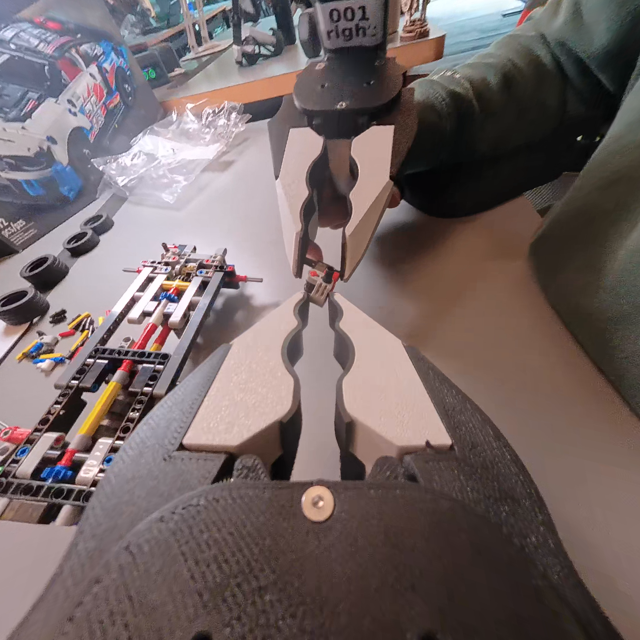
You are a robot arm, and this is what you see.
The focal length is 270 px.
(1) what depth is the grey table at x=450, y=311 at
(in centimetres) Roughly is fine.
Solution: ~22 cm
(2) What's the camera depth reading for the spot at pixel x=209, y=24 (centimetres)? Roughly is fine.
Solution: ~341 cm
(3) Estimate how far the spot at pixel x=111, y=374 lies from the grey table at x=450, y=311 in the physical scene. (in centimetres) Roughly is fine.
Solution: ~26 cm
(4) Which is further into the scene, the spot at pixel x=261, y=101 or the spot at pixel x=217, y=180?
Solution: the spot at pixel x=261, y=101
